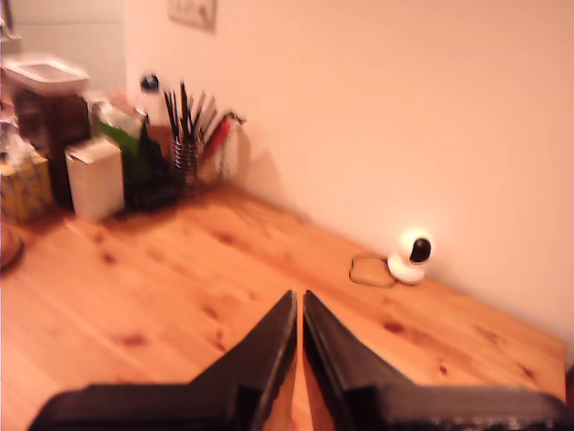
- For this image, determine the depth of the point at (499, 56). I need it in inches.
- 27.9 inches
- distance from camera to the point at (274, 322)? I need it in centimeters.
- 10.5 centimeters
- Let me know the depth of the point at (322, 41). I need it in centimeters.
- 85.9 centimeters
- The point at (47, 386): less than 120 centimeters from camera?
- yes
